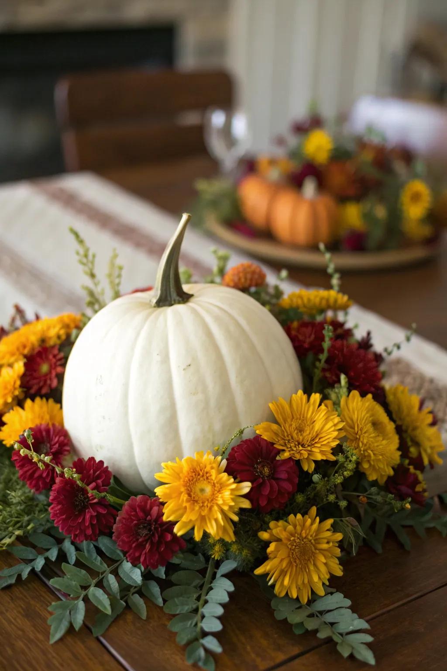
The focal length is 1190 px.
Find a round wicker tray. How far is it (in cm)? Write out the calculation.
Location: (317, 257)
Edges: (208, 230), (434, 255)
Size in pixels = sqrt((434 - 208)^2 + (255 - 230)^2) = 227 px
Real size: about 37.0 cm
Distance = focal length * real size / size in pixels = 1190 * 37.0 / 227 = 194.0 cm
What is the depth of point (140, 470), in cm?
126.7
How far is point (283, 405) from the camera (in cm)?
125.2
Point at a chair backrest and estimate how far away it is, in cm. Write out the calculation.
Location: (135, 115)
Edges: (60, 129), (232, 96)
Size in pixels = sqrt((232 - 60)^2 + (129 - 96)^2) = 175 px
Real size: about 39.8 cm
Distance = focal length * real size / size in pixels = 1190 * 39.8 / 175 = 270.6 cm
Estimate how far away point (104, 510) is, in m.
1.239
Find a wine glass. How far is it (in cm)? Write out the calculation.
Location: (226, 136)
Edges: (222, 108), (230, 174)
Size in pixels = sqrt((230 - 222)^2 + (174 - 108)^2) = 66 px
Real size: about 12.5 cm
Distance = focal length * real size / size in pixels = 1190 * 12.5 / 66 = 225.4 cm
